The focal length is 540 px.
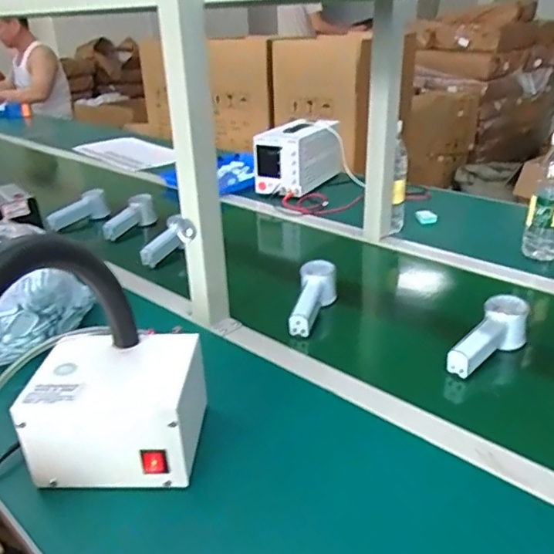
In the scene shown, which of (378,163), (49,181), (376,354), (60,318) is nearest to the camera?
(60,318)

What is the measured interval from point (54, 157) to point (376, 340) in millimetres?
1674

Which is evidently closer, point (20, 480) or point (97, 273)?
point (97, 273)

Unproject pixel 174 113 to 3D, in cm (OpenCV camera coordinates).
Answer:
(-12.8, -20.5, 67.7)

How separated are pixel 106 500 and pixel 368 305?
75.7 cm

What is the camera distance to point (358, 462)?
1.820 feet

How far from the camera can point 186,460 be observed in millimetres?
552

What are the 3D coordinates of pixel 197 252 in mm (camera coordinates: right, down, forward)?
(-116, -36, 798)

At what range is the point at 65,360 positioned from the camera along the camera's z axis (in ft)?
1.861

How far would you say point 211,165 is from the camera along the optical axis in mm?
731

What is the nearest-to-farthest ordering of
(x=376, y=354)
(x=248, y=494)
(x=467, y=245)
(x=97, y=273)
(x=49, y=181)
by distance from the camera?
(x=97, y=273)
(x=248, y=494)
(x=376, y=354)
(x=467, y=245)
(x=49, y=181)

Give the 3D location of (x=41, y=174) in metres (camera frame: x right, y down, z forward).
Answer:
(-1.014, -0.440, 2.333)

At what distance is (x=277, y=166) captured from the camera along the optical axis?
1402 mm

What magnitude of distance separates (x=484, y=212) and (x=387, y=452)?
105.0 cm

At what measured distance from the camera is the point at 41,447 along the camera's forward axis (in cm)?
53.6

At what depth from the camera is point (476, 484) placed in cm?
53.2

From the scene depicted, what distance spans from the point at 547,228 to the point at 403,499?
0.672 metres

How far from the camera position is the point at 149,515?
540 millimetres

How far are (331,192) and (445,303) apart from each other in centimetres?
55.7

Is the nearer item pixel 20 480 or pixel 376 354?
pixel 20 480

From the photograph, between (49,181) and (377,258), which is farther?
(49,181)

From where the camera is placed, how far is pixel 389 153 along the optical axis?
107.0 centimetres

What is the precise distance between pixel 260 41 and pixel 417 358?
5.701ft
